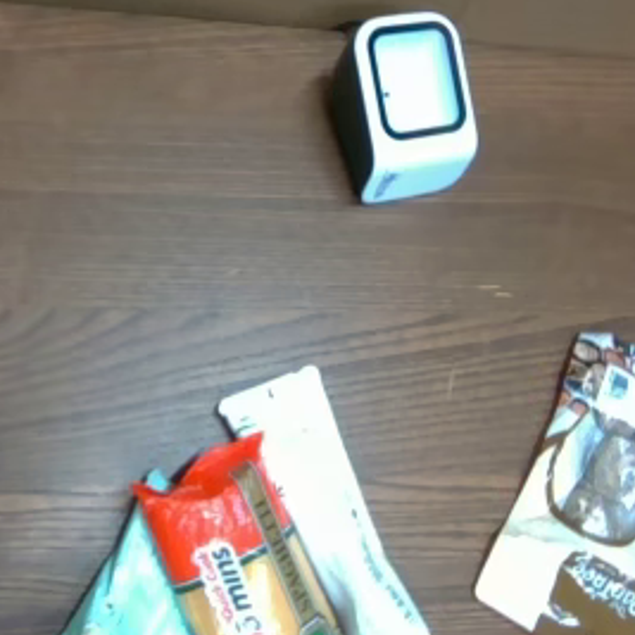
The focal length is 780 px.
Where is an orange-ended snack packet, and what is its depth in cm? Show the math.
Location: (253, 600)
Opposite edges: (182, 608), (304, 557)
Size in the image = √((304 − 182)² + (608 − 557)²) = 132 px
Physical size ≈ 8.0 cm
Distance = focal length × physical size / size in the image = 780 × 8.0 / 132 = 47.3 cm
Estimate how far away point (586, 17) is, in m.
0.674
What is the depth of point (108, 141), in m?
0.594
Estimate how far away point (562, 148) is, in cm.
68.1
